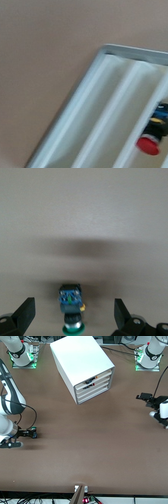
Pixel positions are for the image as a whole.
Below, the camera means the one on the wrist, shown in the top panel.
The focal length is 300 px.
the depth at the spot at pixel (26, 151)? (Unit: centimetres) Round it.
approx. 50 cm
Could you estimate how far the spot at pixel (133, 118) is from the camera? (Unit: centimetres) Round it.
approx. 48 cm
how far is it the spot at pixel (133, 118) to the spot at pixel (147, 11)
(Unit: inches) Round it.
approx. 11 in
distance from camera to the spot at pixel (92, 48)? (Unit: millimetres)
approx. 559 mm
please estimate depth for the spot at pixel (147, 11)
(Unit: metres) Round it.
approx. 0.66 m
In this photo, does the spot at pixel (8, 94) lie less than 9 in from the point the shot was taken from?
no
